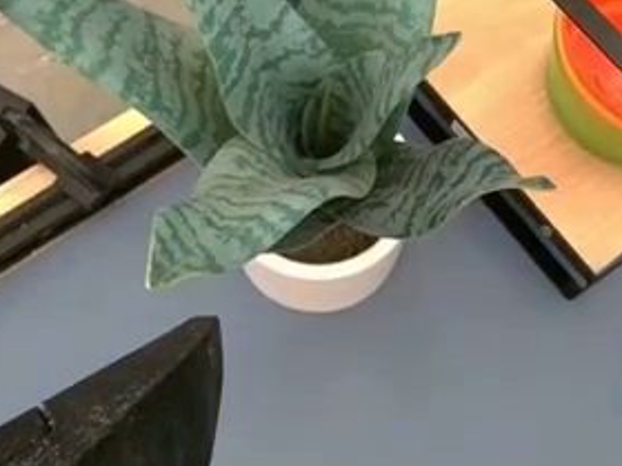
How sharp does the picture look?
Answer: Somewhat soft and low-resolution.
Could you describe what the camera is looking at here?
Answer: A plant with broad green leaves sits in a small white pot on a grey-blue surface. Around it are black-edged pieces with a light wood look, and a green and orange round object is partly visible at the upper right. A dark, worn-looking gripper part reaches in from the lower left.
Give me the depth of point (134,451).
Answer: 3.0 in
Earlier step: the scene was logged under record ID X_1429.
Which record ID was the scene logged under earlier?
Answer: The scene was logged under record ID X_1429.
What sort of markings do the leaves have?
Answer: The leaves have wavy dark green bands over a paler green.
